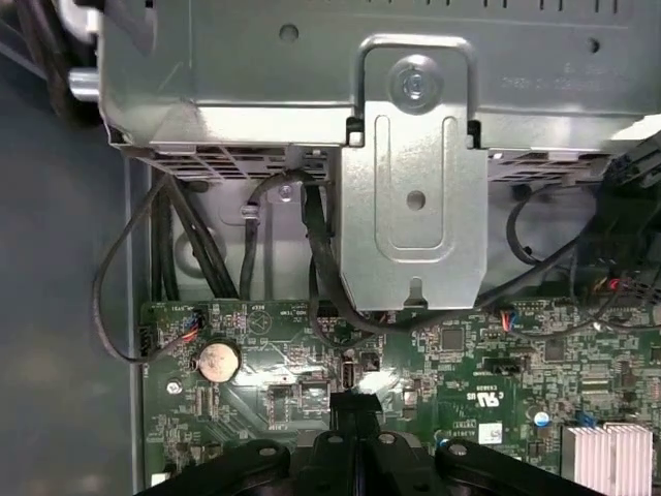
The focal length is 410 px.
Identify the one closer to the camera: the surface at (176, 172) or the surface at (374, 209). The surface at (374, 209).
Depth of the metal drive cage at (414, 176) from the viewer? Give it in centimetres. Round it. 13 centimeters.
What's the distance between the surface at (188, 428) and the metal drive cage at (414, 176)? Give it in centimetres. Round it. 18 centimeters.
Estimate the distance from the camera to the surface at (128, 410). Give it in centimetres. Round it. 20 centimeters.
